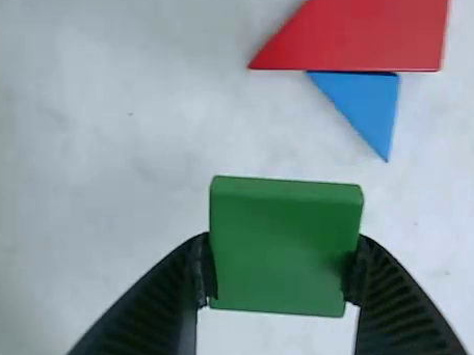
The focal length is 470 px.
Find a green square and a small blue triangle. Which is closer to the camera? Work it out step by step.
Green square: at (285, 245), depth ≈ 12.4 cm
Small blue triangle: at (364, 107), depth ≈ 17.2 cm
Comparison: 12.4 < 17.2
Closer: green square
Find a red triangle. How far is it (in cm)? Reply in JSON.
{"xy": [378, 7], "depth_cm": 15.9}
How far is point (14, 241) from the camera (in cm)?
22.6
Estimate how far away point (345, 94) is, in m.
0.170
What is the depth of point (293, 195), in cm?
11.8
